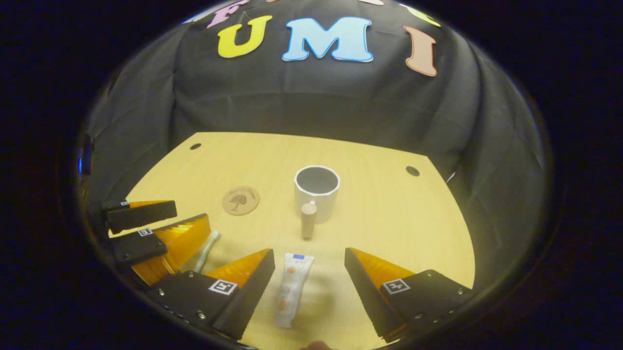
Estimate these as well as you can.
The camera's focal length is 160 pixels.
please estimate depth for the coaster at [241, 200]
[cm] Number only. 33.4
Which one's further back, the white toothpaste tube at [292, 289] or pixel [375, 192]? pixel [375, 192]
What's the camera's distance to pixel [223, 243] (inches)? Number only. 9.7
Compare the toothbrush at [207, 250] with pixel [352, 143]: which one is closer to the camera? toothbrush at [207, 250]
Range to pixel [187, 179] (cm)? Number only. 37.8
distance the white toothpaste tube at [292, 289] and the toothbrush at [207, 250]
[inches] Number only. 7.1
